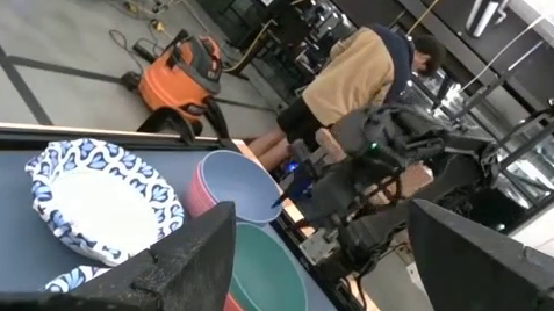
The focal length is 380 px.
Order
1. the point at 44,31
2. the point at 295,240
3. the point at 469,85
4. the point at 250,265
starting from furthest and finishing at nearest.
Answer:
the point at 469,85 → the point at 44,31 → the point at 295,240 → the point at 250,265

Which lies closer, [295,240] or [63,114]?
[295,240]

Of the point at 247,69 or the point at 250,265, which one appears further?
the point at 247,69

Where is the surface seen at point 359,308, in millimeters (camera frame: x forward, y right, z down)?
(784, 173, 320)

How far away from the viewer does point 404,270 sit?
165.01 inches

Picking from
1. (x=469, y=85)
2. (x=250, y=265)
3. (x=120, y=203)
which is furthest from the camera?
(x=469, y=85)

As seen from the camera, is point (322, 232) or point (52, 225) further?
point (322, 232)

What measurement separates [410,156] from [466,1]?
4.349 m

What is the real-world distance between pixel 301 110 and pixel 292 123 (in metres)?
0.113

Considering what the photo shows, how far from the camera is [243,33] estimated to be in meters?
4.615

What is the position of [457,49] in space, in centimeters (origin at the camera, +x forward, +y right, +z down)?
(404.1, 197.5, -116.6)

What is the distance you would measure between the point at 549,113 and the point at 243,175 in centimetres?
378.0

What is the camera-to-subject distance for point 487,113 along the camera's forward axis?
12.588ft

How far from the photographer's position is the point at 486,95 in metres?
3.849

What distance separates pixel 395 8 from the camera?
4210 mm

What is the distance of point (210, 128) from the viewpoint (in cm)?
310.7

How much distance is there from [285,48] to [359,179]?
423.4 centimetres

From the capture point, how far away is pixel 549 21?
362.2cm

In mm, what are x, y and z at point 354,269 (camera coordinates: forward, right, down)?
(767, 160, 234)

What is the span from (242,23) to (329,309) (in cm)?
435.5

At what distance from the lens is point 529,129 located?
11.226 ft

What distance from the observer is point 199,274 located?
0.074 meters

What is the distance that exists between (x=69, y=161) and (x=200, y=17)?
4.624 m
